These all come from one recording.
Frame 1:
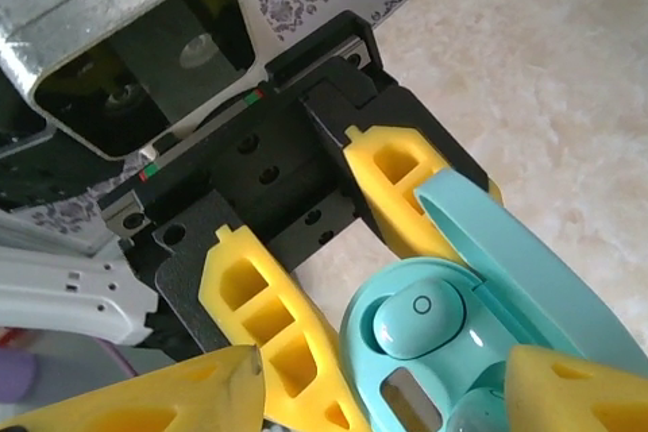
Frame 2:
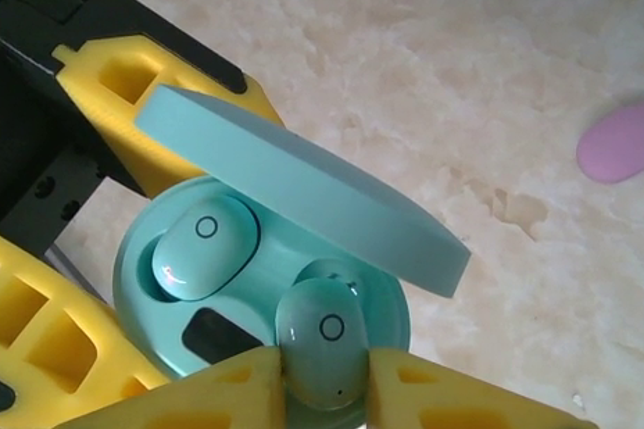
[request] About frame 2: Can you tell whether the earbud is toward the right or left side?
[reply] left
